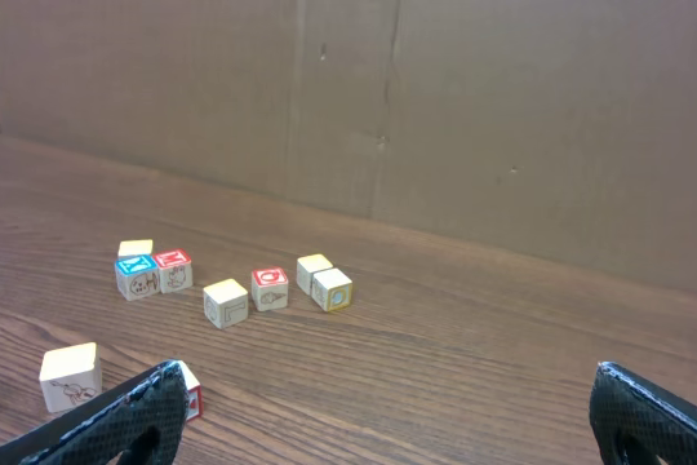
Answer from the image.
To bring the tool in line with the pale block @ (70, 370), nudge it left.
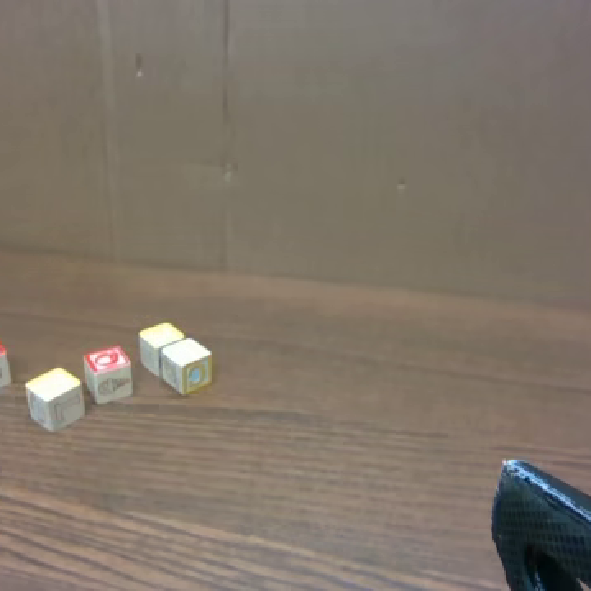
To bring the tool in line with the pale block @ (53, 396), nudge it left.
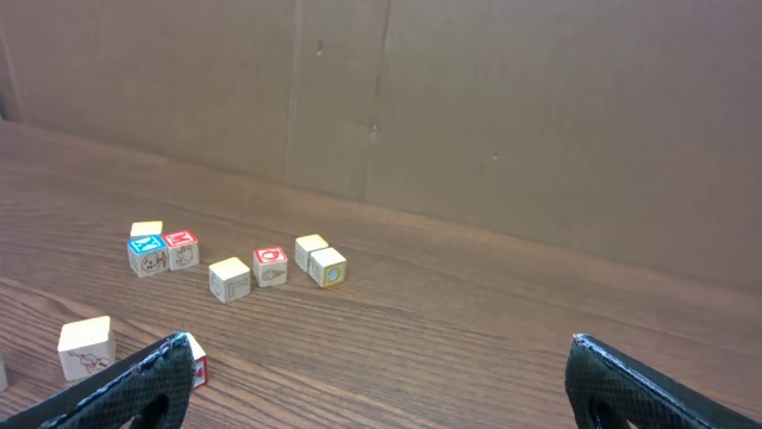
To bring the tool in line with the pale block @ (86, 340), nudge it left.
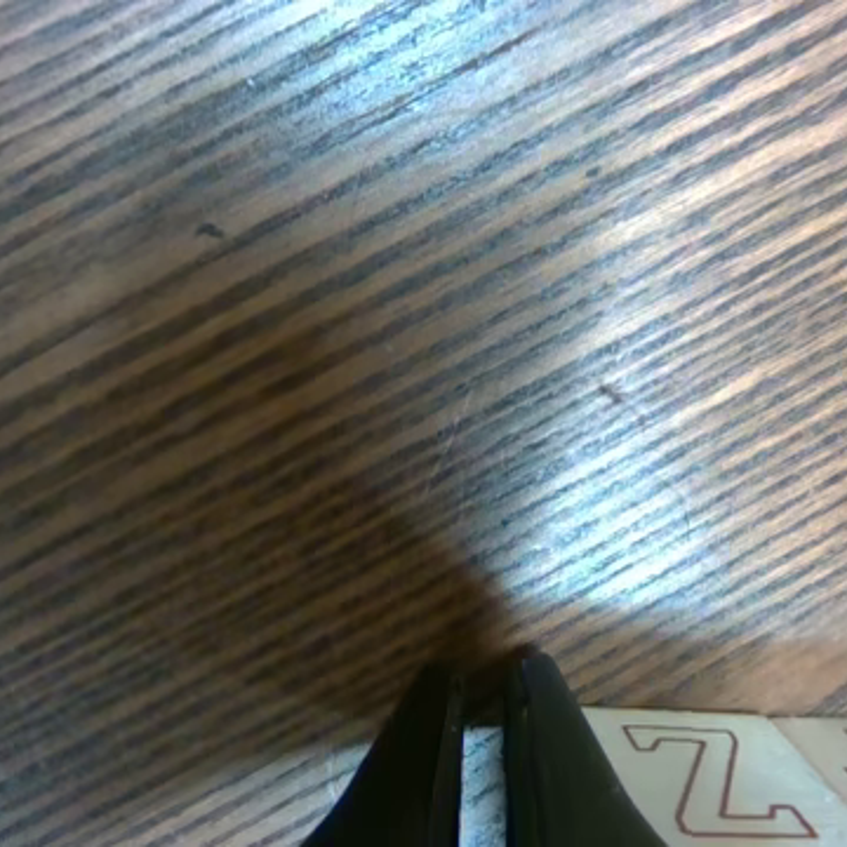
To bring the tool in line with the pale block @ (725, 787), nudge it right.
